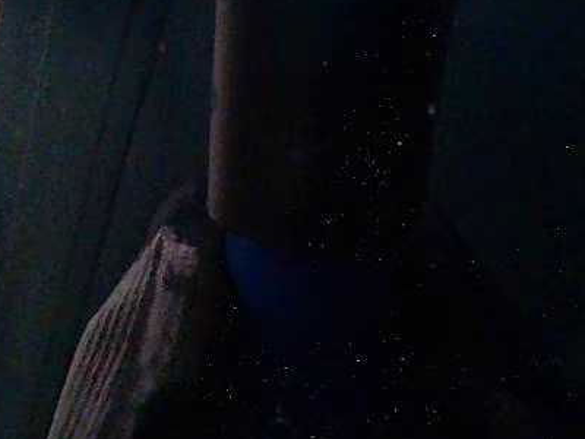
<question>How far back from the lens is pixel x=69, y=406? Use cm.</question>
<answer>6.0 cm</answer>
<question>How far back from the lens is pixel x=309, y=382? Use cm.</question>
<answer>6.9 cm</answer>
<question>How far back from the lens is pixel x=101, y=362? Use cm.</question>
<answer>6.1 cm</answer>
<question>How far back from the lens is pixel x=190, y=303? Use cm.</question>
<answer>6.2 cm</answer>
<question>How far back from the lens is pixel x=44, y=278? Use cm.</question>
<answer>46.1 cm</answer>
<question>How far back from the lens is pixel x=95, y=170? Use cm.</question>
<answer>40.1 cm</answer>
